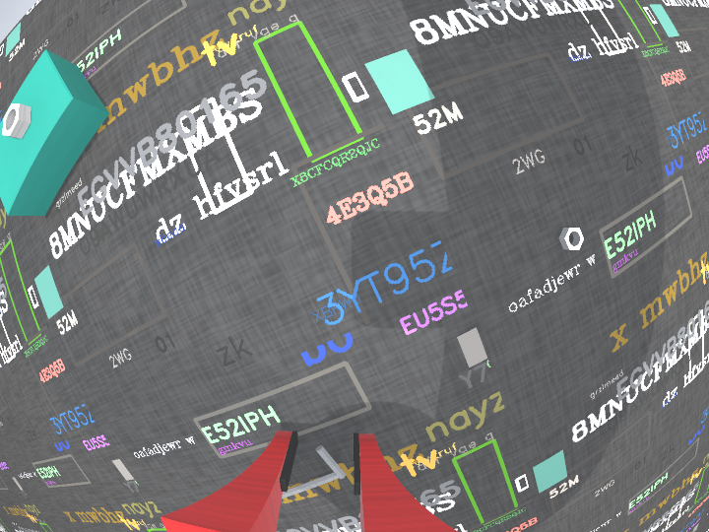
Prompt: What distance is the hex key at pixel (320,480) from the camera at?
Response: Its depth is about 13.7 centimetres.

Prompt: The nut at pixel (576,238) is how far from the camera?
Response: Roughly 12.4 centimetres from the viewpoint.

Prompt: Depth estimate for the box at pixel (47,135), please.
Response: Estimated at 9.6 centimetres.

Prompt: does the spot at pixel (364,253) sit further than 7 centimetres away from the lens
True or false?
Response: true

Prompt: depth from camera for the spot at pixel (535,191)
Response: Looks like 12.5 centimetres.

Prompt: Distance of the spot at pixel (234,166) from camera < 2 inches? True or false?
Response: false

